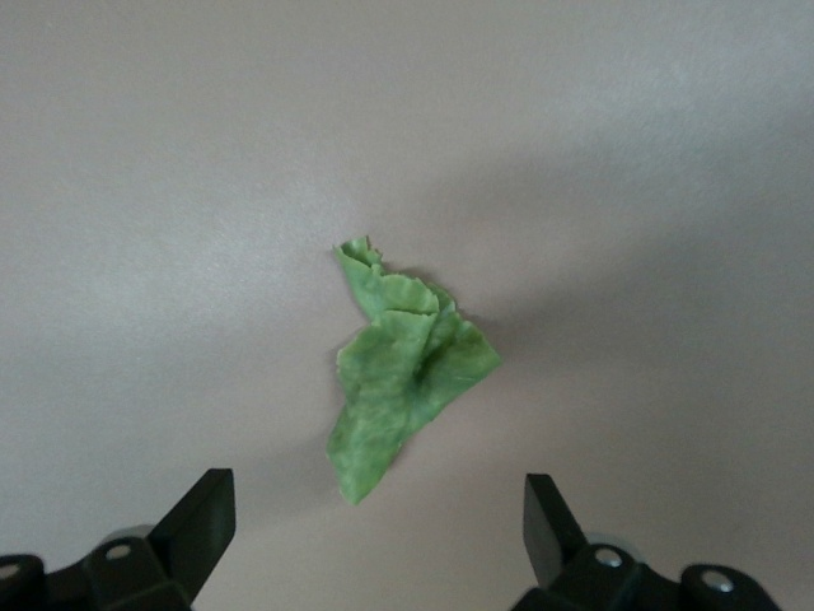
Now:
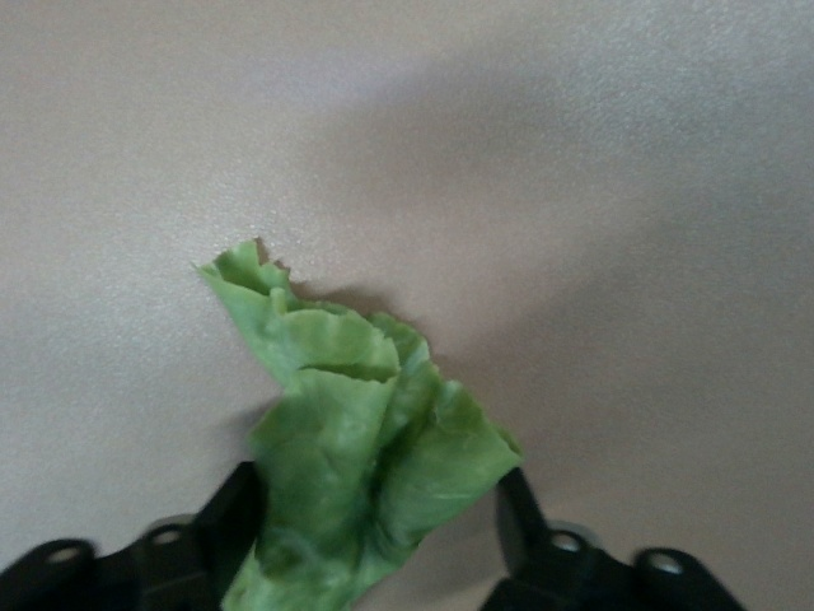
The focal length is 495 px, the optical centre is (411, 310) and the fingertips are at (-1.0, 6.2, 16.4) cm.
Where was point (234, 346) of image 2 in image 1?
[345, 295]
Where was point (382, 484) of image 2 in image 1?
[424, 374]
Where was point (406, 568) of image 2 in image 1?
[436, 419]
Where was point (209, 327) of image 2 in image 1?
[331, 283]
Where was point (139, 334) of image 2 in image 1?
[289, 284]
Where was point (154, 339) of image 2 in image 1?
[297, 288]
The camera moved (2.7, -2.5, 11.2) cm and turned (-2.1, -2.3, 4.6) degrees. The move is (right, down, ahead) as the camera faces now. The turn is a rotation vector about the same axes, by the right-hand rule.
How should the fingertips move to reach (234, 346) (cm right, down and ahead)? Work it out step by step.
Same point in image 1: (345, 295)
Lens distortion: small
Without the rotation = (345, 295) rotated by (2.1, 2.3, -4.6) degrees = (363, 281)
Shift in x = 363 - 234 = 129 px
Pixels from centre = 363 - 411 = -48 px
Depth = (focal length * move right - pixels from centre * move ahead) / shift = (495 * 2.7 - (-48) * 11.2) / 129 = (1336.5 - (-537.6)) / 129 = 1874.1 / 129 = 14.5 cm
Right of the camera = (x - centre x) * depth / focal length = (234 - 411) * 14.5 / 495 = -5.2 cm
Down from the camera = (y - centre y) * depth / focal length = (346 - 310) * 14.5 / 495 = 1.1 cm
Offset = (right, down, depth) - fingertips = (-5.2, 1.1, 14.5) - (-1.0, 6.2, 16.4) = (-4.2, -5.1, -1.9) cm
Between the fingers? no
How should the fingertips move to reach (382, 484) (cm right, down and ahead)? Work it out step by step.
Same point in image 1: (424, 374)
Lens distortion: small
Without the rotation = (424, 374) rotated by (2.1, 2.3, -4.6) degrees = (448, 354)
Shift in y = 354 - 484 = -130 px
Pixels from centre = 354 - 310 = 44 px
Depth = (focal length * move down - pixels from centre * move ahead) / shift = (495 * (-2.5) - 44 * 11.2) / (-130) = (-1237.5 - 492.8) / (-130) = -1730.3 / (-130) = 13.3 cm
Right of the camera = (x - centre x) * depth / focal length = (382 - 411) * 13.3 / 495 = -0.8 cm
Down from the camera = (y - centre y) * depth / focal length = (484 - 310) * 13.3 / 495 = 4.7 cm
Offset = (right, down, depth) - fingertips = (-0.8, 4.7, 13.3) - (-1.0, 6.2, 16.4) = (0.2, -1.5, -3.1) cm
Between the fingers? no
